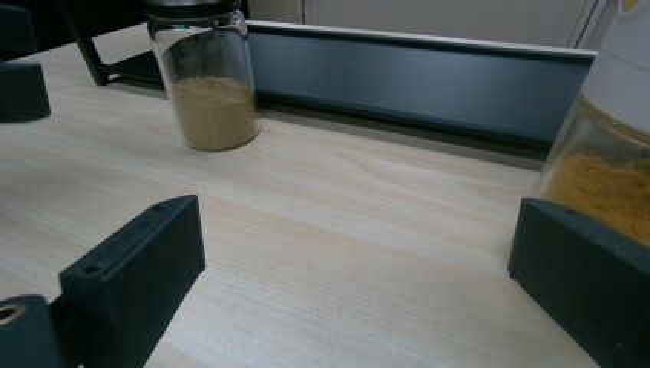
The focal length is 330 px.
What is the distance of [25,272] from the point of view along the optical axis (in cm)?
20.3

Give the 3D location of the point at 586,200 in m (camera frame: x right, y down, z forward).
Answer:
(0.116, 0.006, 0.146)

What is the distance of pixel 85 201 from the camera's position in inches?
10.05

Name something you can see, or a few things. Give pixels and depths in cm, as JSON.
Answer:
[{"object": "brown jar", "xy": [209, 85], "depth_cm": 26.7}, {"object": "orange jar", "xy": [606, 154], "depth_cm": 13.5}]

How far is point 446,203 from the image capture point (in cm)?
24.3

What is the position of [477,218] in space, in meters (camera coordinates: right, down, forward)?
(0.105, 0.022, 0.228)

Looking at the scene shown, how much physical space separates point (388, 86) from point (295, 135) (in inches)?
5.10

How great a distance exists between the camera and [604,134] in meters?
0.135

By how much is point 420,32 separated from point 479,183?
1.448 meters

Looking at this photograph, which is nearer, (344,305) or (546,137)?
(344,305)

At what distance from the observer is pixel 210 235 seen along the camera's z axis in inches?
8.75

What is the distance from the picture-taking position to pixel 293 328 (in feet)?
0.558

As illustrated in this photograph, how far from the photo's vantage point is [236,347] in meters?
0.163

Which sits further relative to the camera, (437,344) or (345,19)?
(345,19)

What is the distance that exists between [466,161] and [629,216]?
15.5cm

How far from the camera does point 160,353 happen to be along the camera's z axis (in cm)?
16.1

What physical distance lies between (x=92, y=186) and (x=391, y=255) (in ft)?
0.799

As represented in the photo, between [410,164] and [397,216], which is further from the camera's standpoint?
[410,164]
